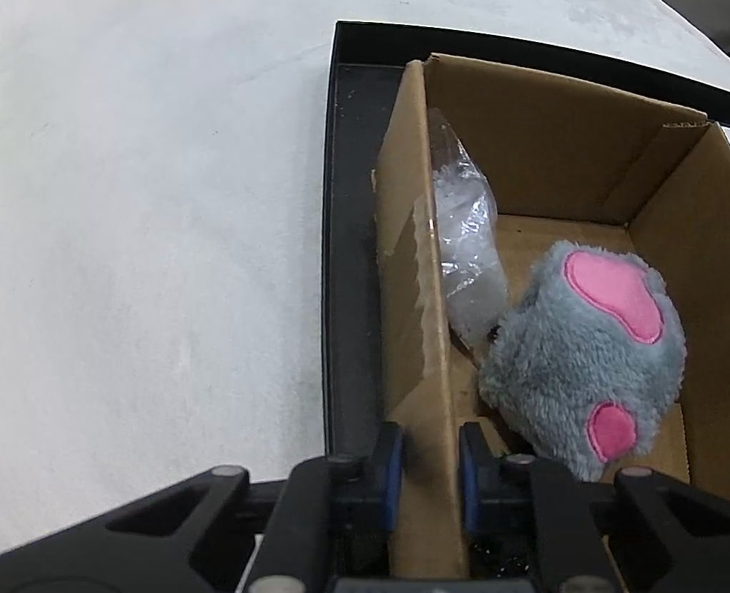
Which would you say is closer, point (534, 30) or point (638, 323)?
point (638, 323)

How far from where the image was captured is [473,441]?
121 mm

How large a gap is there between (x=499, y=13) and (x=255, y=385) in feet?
1.251

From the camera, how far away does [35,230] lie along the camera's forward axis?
273mm

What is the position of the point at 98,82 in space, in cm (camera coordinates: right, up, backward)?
(-20.3, 15.8, -33.7)

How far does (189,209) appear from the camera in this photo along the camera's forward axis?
0.925 feet

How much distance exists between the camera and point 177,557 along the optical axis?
66mm

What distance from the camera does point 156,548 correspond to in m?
0.067

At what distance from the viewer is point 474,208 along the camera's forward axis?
0.671 feet

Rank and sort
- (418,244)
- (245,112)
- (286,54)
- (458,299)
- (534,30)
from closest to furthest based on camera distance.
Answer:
(418,244), (458,299), (245,112), (286,54), (534,30)

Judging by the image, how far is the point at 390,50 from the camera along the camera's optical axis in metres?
0.336

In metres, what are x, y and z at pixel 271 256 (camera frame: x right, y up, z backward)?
(-0.048, 0.021, -0.270)

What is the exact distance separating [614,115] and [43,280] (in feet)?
0.993

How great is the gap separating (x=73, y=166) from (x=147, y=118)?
0.058 m

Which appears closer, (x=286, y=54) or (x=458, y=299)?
(x=458, y=299)

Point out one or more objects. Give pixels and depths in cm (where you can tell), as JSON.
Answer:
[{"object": "cardboard box", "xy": [718, 289], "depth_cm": 20.3}, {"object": "clear plastic bag", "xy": [465, 253]}, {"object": "black tray", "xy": [355, 231], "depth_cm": 27.6}]

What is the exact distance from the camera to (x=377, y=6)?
401 millimetres

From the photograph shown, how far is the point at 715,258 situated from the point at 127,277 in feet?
0.955
